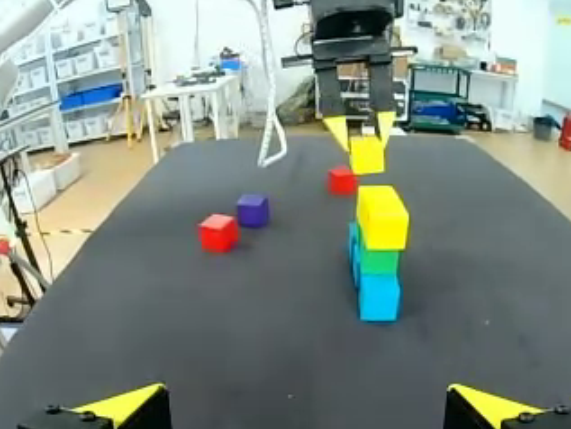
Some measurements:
- point x=60, y=419 or point x=222, y=62 in front: point x=60, y=419
- nearer item, point x=444, y=62 vs point x=370, y=154: point x=370, y=154
- depth of point x=40, y=49 (feet): 12.7
- sensor-to-point x=260, y=96 distance (feet): 14.2
